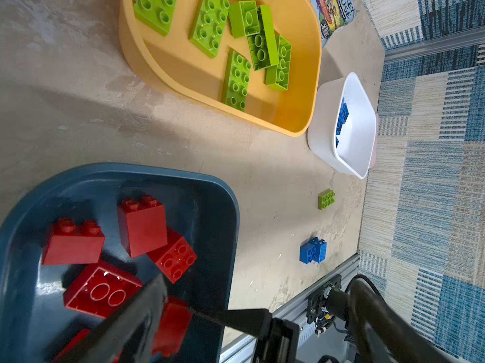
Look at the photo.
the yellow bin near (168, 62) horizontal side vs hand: left
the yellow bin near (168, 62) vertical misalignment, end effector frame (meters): up: 0.092
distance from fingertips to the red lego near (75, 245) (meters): 0.140
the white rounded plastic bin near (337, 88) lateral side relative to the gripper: right
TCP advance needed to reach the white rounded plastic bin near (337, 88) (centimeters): 34.5
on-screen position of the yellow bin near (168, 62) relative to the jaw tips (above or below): above
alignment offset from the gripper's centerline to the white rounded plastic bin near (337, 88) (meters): right: 0.146, up: 0.054
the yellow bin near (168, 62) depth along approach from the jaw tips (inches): 6.6
